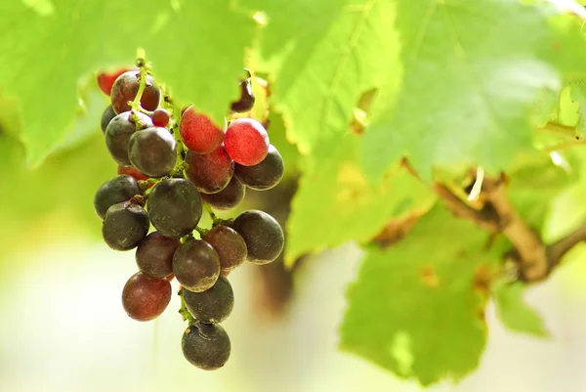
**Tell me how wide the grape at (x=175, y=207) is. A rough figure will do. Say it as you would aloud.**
Two centimetres.

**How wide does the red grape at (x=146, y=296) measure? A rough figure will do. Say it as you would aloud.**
Two centimetres.

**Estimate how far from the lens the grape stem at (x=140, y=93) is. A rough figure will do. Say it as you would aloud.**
Thirty-six centimetres.

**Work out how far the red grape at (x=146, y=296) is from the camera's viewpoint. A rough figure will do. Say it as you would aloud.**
Thirty-seven centimetres.

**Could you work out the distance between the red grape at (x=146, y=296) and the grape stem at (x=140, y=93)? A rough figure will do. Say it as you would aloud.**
Seven centimetres.

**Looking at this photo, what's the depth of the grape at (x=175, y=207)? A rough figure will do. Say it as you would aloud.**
Thirty-four centimetres.

